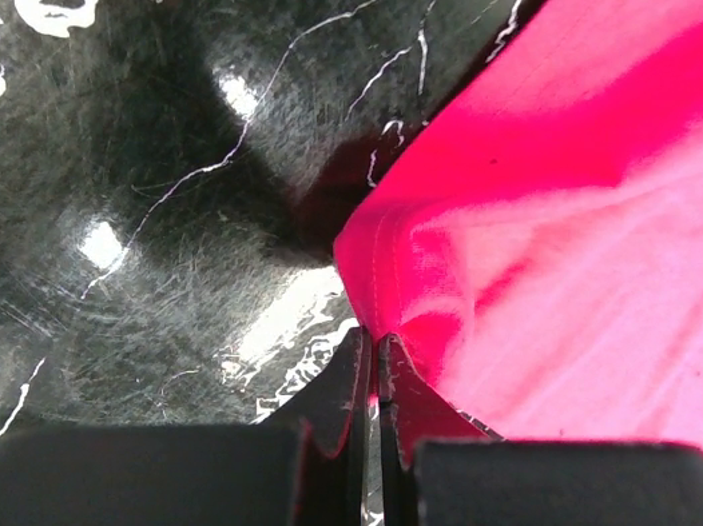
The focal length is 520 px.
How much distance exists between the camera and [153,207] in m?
0.142

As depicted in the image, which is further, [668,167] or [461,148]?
[668,167]

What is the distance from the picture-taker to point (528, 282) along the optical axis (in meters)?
0.213

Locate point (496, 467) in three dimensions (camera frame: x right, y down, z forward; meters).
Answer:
(0.011, 0.016, 0.039)

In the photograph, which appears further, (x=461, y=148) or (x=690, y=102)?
(x=690, y=102)

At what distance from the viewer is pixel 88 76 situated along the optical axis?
0.400ft

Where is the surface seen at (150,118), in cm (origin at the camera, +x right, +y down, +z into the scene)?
(-4.9, -3.6, 13.1)

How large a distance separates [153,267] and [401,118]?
0.084 m

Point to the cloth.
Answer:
(595, 216)

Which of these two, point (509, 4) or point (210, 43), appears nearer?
point (210, 43)

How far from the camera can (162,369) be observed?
169mm

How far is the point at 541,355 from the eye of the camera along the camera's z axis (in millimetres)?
241

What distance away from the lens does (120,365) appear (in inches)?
6.40

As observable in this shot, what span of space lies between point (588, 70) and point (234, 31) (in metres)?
0.117

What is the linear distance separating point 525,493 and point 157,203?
0.422 ft

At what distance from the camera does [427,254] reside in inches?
7.00

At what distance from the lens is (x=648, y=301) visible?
10.05 inches

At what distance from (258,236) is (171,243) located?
2.4 cm
